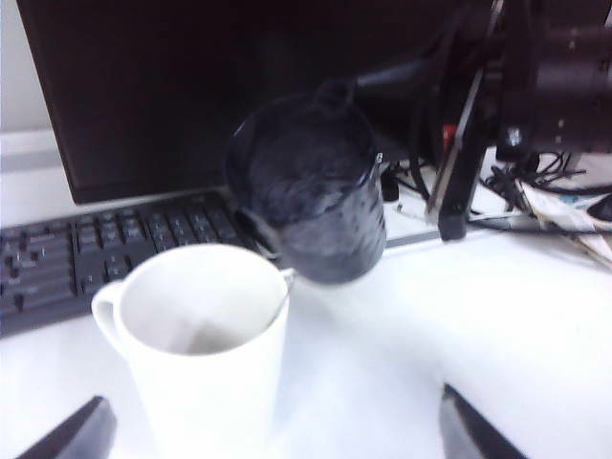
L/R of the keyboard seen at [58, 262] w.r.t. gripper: Left.
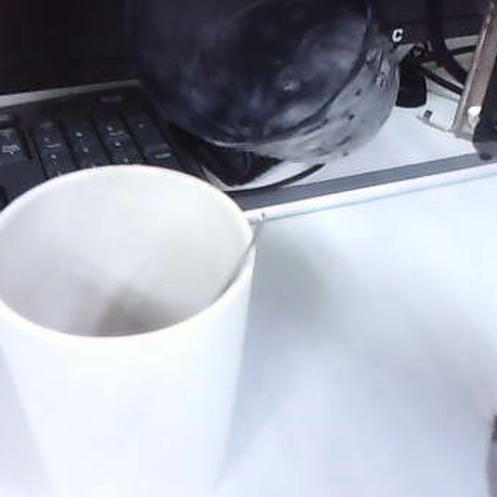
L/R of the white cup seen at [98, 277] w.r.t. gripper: Left.
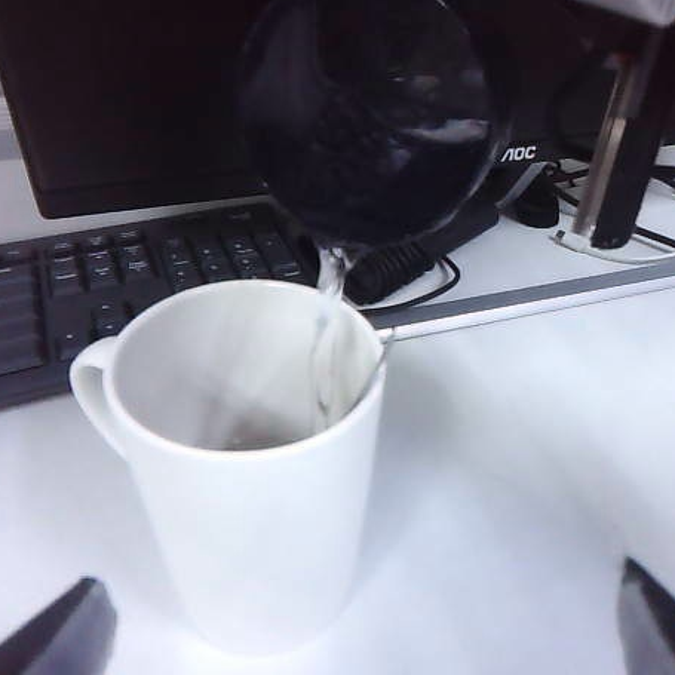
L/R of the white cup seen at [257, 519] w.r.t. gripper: Left.
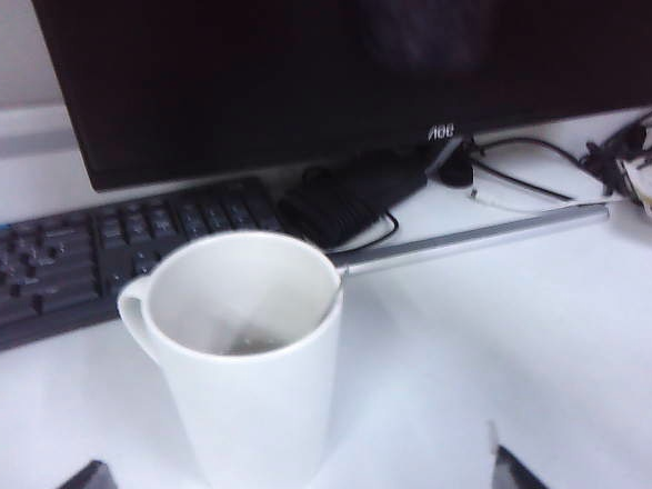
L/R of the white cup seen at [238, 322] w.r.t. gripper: Left.
